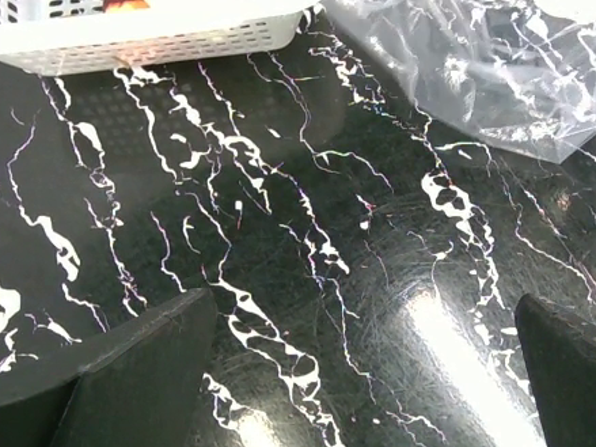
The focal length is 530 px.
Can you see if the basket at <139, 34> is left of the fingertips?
Yes.
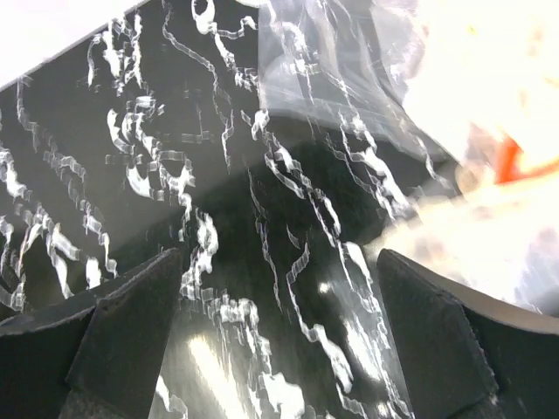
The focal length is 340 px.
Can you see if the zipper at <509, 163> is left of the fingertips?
No.
